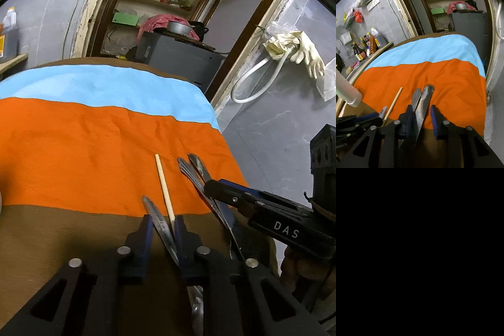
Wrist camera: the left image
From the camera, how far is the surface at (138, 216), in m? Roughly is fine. 0.12 metres
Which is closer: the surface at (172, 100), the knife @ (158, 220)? the knife @ (158, 220)
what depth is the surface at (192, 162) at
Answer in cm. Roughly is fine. 20 centimetres
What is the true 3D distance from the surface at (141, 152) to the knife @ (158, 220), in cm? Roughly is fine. 8 centimetres
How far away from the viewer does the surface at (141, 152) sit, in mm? 171 millimetres
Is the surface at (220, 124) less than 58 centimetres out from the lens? nope
